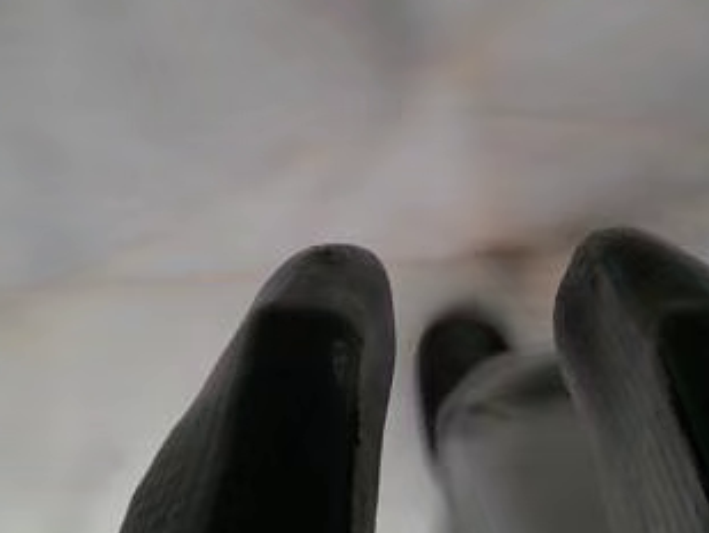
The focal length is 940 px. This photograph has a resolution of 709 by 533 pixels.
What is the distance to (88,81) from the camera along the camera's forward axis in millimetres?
722

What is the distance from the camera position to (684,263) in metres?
0.088

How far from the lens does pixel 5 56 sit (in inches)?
28.86

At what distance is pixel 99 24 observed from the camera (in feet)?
2.372
